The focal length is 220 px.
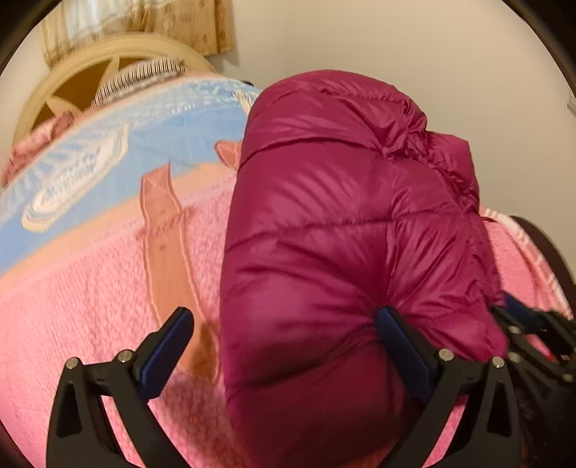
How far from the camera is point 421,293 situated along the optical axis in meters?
0.104

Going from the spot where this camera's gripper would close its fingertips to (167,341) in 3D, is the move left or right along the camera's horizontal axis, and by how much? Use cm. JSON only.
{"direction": "left", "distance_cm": 4.7}

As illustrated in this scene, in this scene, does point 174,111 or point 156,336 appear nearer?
point 156,336

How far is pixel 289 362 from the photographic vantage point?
0.086 meters

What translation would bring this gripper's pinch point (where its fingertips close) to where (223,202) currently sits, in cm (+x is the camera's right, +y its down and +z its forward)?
(-6.5, -8.4, 10.9)

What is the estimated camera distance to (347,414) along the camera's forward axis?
2.75 inches

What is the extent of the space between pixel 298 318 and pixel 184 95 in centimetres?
86.7

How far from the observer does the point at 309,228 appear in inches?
4.34

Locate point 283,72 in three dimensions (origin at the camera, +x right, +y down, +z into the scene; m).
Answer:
(0.021, -1.526, 1.499)

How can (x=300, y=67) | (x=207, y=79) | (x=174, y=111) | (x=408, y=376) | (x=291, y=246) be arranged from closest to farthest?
1. (x=408, y=376)
2. (x=291, y=246)
3. (x=174, y=111)
4. (x=207, y=79)
5. (x=300, y=67)

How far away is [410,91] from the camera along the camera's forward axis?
28.26 inches

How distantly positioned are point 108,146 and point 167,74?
955 mm

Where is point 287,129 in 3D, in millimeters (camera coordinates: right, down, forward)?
(5, -84, 144)

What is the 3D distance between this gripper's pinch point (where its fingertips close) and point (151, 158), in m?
0.352

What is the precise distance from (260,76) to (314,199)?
1965 millimetres

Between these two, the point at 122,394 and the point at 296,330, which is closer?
the point at 122,394

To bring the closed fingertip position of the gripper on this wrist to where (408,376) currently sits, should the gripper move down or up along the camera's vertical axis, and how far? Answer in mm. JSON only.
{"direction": "down", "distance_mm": 18}

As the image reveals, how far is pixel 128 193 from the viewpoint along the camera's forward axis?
0.240m

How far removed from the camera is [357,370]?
8.4 centimetres

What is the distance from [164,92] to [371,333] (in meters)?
1.132

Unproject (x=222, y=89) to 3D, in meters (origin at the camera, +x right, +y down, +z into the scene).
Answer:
(-0.205, -0.545, 0.609)

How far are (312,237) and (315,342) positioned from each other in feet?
0.163

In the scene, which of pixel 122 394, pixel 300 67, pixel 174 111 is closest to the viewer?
pixel 122 394

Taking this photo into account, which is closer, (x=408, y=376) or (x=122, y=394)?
(x=122, y=394)

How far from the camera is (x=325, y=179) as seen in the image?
11.9 cm

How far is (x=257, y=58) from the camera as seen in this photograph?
1.314 m

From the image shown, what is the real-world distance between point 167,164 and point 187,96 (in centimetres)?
52.7
